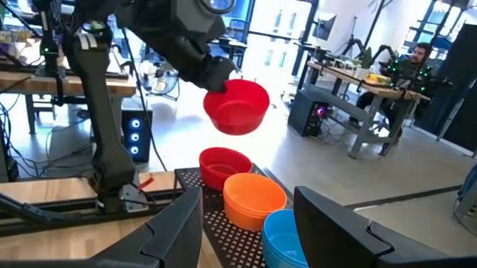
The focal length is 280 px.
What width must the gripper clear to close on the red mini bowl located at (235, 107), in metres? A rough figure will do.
~0.10m.
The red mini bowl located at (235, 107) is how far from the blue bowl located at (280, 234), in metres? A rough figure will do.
~0.23m.
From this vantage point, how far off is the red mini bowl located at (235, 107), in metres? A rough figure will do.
~0.47m.
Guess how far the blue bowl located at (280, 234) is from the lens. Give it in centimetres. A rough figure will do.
~49cm.
